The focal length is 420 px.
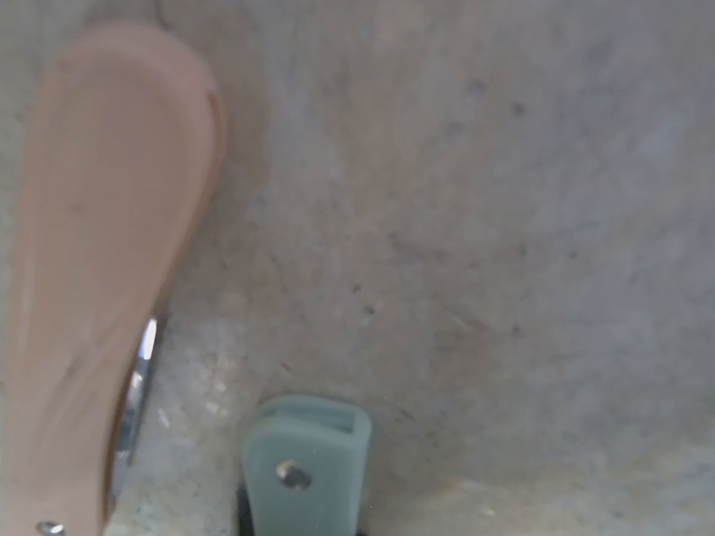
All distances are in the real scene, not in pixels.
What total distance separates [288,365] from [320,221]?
1.01 inches

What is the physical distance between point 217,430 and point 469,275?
54mm

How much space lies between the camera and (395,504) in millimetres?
86

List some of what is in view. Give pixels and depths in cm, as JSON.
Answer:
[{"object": "mint knife", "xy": [307, 493], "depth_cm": 7.6}]

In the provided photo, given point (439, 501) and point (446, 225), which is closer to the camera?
point (446, 225)

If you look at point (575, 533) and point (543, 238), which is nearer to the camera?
point (543, 238)

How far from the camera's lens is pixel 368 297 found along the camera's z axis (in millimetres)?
68

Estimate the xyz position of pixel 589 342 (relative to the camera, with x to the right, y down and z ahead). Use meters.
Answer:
(0.037, 0.011, 0.072)

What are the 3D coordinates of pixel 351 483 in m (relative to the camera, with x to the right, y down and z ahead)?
(-0.001, 0.037, 0.075)

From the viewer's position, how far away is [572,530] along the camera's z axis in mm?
89

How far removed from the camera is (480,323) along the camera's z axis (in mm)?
70

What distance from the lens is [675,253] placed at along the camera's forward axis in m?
0.07

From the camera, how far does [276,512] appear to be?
0.08 meters

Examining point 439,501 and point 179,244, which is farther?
point 439,501

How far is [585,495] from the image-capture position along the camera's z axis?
3.37 inches

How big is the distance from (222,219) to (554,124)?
47 millimetres

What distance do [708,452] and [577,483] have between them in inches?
0.85

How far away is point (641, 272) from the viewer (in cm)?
6.8
